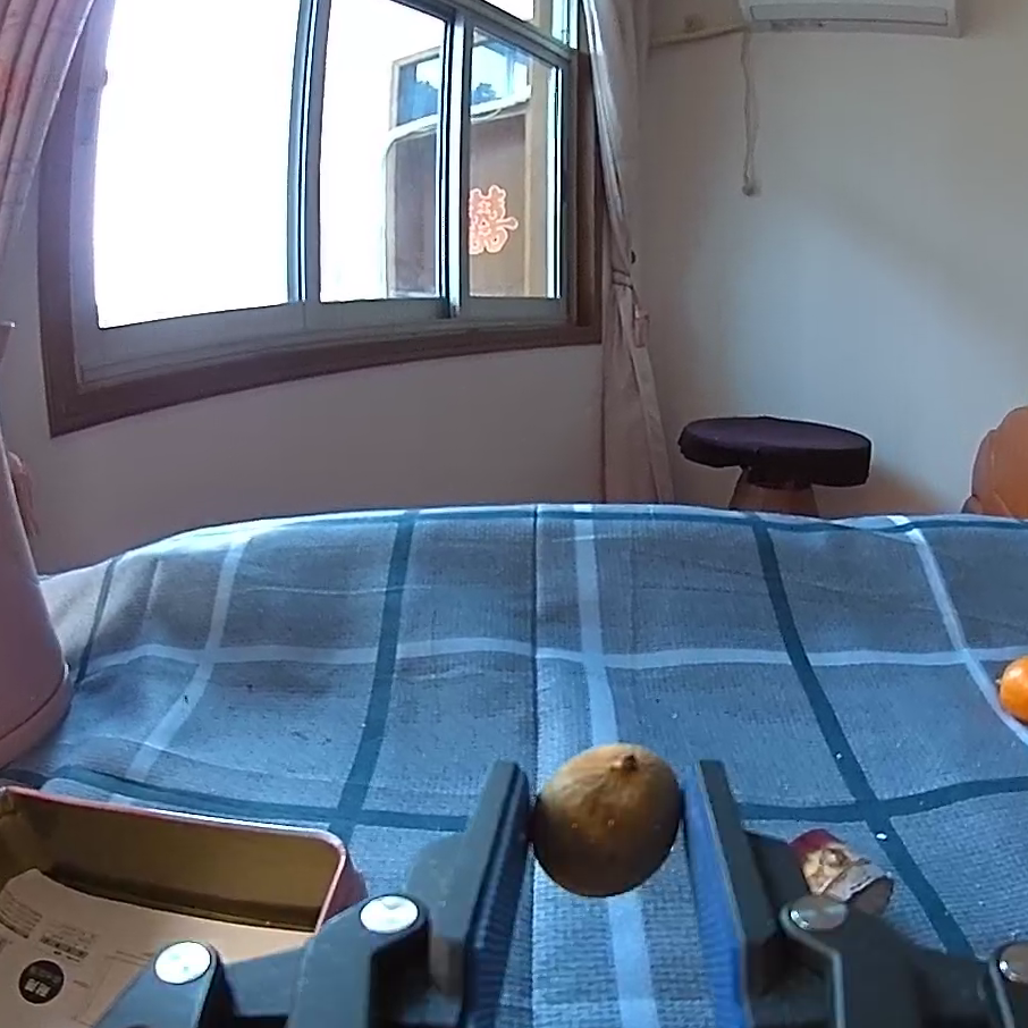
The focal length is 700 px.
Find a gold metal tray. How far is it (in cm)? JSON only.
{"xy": [173, 861], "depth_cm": 18.0}
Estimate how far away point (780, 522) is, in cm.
40.7
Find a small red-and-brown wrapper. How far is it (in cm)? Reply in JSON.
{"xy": [835, 871], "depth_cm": 18.1}
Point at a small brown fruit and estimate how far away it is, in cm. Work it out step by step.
Position in the image: (608, 815)
Edges: (550, 877), (664, 763)
Size in pixels = sqrt((664 - 550)^2 + (877 - 763)^2) = 161 px
True size: about 2.8 cm
Depth = focal length * true size / size in pixels = 700 * 2.8 / 161 = 12.2 cm
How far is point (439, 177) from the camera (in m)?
1.542
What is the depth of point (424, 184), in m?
1.525
